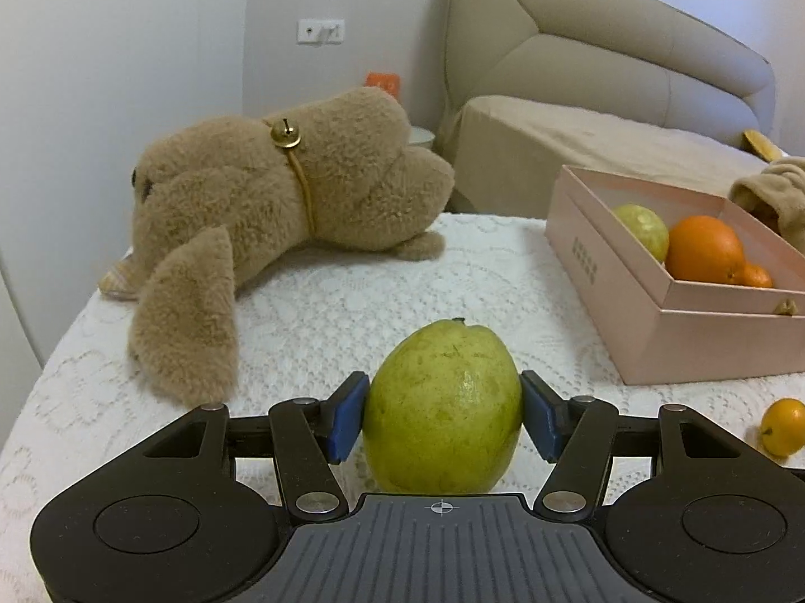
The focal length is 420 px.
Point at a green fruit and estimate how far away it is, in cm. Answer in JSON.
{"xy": [443, 406], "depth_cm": 11.0}
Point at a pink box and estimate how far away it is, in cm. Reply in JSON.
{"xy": [663, 329], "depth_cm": 19.2}
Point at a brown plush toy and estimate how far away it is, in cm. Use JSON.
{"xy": [229, 192], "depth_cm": 19.8}
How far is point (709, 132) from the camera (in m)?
1.523
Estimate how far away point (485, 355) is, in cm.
12.4
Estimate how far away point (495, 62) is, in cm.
125.3
